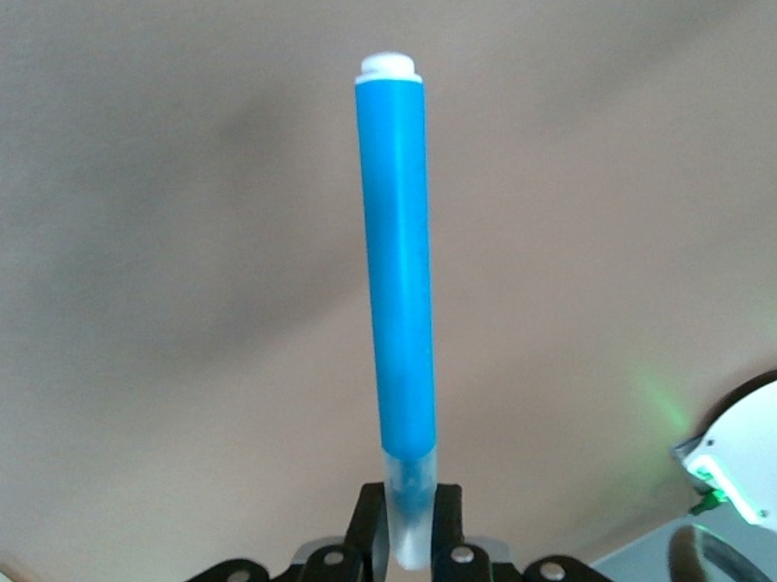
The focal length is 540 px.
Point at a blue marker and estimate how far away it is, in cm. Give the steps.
Pixel: (396, 288)
Edges: (372, 312), (431, 310)
Size in the image = sqrt((431 - 372)^2 + (312 - 310)^2) = 59 px
Actual size: about 1.4 cm
Distance = focal length * actual size / size in the image = 540 * 1.4 / 59 = 12.8 cm
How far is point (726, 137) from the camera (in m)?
0.318
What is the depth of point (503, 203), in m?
0.307
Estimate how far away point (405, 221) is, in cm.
11.6
